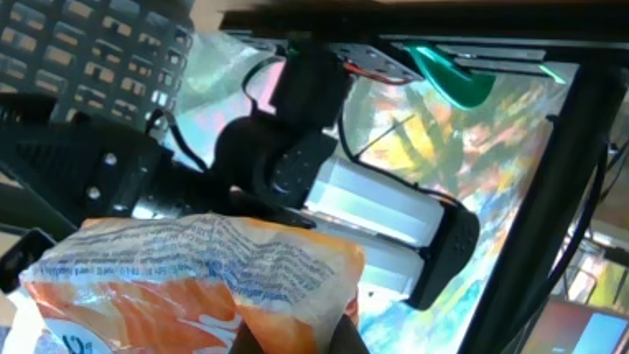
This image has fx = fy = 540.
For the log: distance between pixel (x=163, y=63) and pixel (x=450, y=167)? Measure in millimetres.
1055 mm
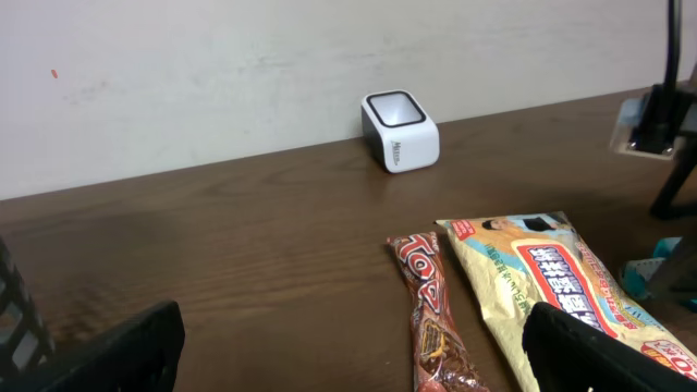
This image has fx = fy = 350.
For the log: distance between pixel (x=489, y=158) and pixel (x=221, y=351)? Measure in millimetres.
454 mm
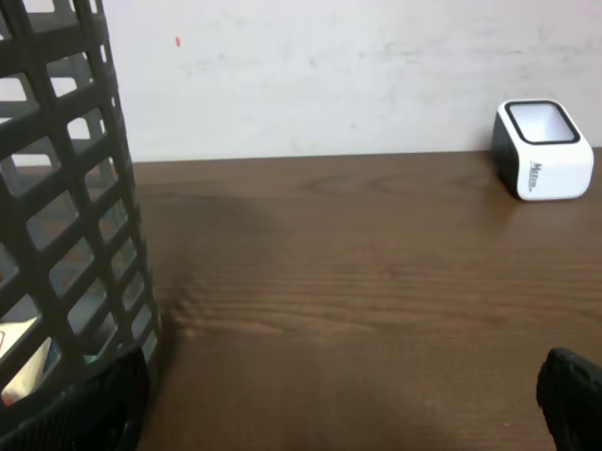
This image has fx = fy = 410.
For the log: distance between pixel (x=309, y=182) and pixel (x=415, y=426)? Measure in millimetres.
356 mm
